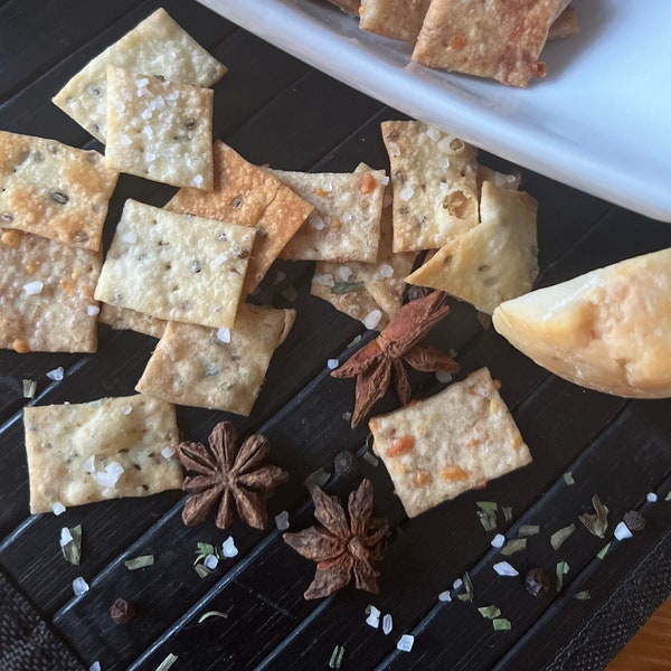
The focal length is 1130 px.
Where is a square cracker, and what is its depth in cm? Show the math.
Position in the image: (138, 57)
Edge pixels: (57, 104), (196, 41)
Size in pixels = sqrt((196 - 57)**2 + (104 - 41)**2) = 153 px
Real size ~ 4.0 cm
Distance = focal length * real size / size in pixels = 1130 * 4.0 / 153 = 29.5 cm
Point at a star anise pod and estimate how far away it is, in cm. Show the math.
Position in the image: (396, 352)
Edge pixels: (351, 424), (446, 296)
Size in pixels = sqrt((446 - 351)**2 + (424 - 296)**2) = 159 px
Real size ~ 4.2 cm
Distance = focal length * real size / size in pixels = 1130 * 4.2 / 159 = 29.8 cm
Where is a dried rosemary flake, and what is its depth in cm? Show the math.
Position in the image: (73, 546)
Edge pixels: (71, 563), (77, 525)
Size in pixels = sqrt((77 - 71)**2 + (563 - 525)**2) = 38 px
Real size ~ 1.0 cm
Distance = focal length * real size / size in pixels = 1130 * 1.0 / 38 = 29.7 cm
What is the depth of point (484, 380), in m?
0.299
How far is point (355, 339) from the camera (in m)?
0.302
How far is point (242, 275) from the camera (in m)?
0.291
